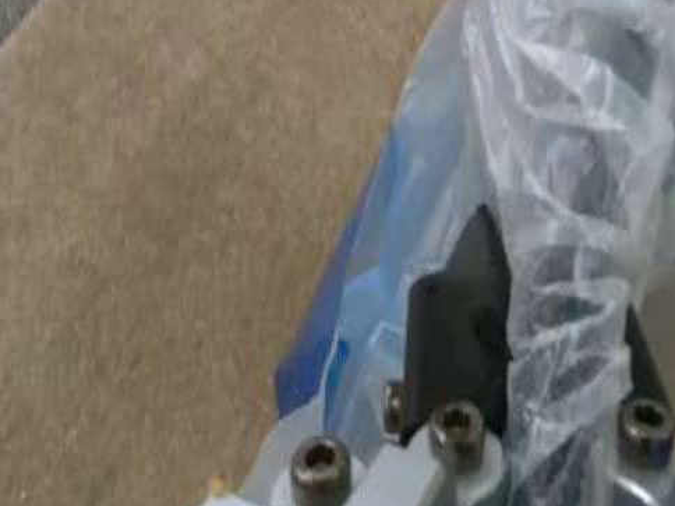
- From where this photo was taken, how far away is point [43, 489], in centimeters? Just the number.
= 38.1
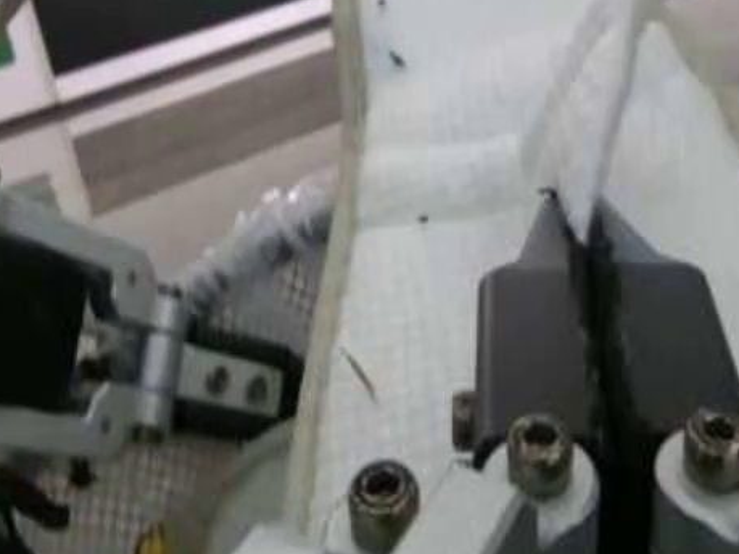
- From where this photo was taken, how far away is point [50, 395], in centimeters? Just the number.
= 18.3
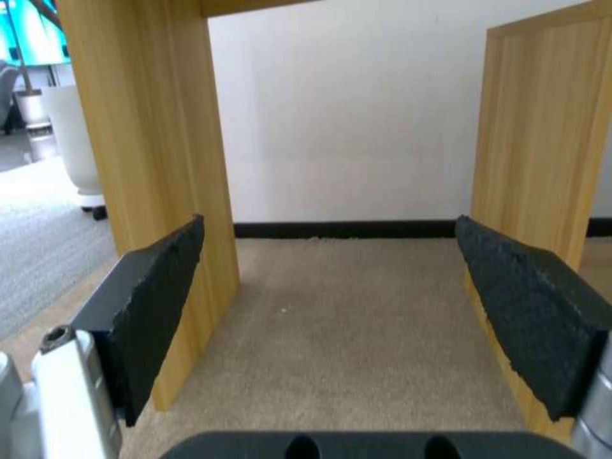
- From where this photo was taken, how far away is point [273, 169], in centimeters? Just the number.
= 108.0
